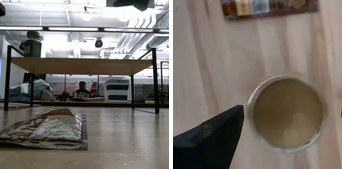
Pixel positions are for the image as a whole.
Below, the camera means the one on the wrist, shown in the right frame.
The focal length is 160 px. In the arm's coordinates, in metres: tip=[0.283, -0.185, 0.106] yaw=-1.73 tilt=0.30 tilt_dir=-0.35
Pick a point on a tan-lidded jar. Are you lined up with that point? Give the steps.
Tan-lidded jar: pixel (287, 113)
Going straight down, the gripper lands at: (290, 109)
Gap right in the picture ≈ -0.003 m
Gap up in the picture ≈ -0.002 m
Picture right, in the arm's axes = (cos(yaw), sin(yaw)) = (cos(-1.73), sin(-1.73)) = (-0.159, -0.987)
Picture up, in the arm's axes = (-sin(yaw), cos(yaw)) = (0.987, -0.159)
Move = gap right · picture right + gap up · picture up = -0.003 · (-0.159, -0.987) + (-0.002) · (0.987, -0.159) = (-0.001, 0.003) m
Goal = tip + move = (0.283, -0.185) + (-0.001, 0.003) = (0.282, -0.182) m
Length of the move = √((-0.001)² + 0.003²) = 0.003 m
Lined up (within 0.02 m)? 0.003 < 0.02, so yes
